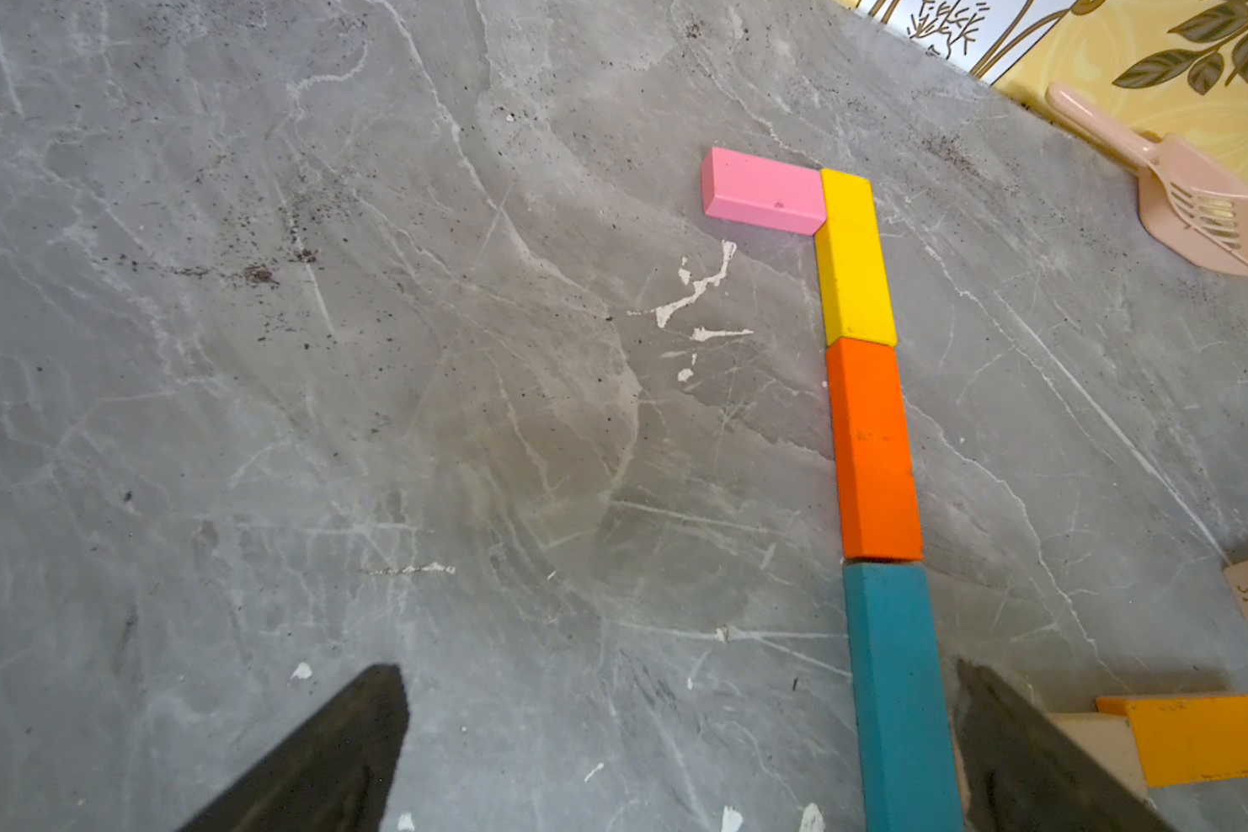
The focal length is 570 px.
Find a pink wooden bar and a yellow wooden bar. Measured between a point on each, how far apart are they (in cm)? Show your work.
Pink wooden bar: pixel (761, 190), depth ≈ 27.1 cm
Yellow wooden bar: pixel (857, 258), depth ≈ 27.6 cm
Difference in the image plane ≈ 5.6 cm
Depth difference = 27.6 - 27.1 = 0.5 cm
Total distance = sqrt(difference in the image plane^2 + depth difference^2) = sqrt(5.6^2 + 0.5^2) = 5.6 cm
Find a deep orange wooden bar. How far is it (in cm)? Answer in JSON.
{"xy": [877, 450], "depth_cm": 23.8}
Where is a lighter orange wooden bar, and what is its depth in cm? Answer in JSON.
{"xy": [1196, 738], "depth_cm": 23.5}
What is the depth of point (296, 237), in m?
0.208
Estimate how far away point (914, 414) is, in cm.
27.0
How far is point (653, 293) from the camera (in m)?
0.248
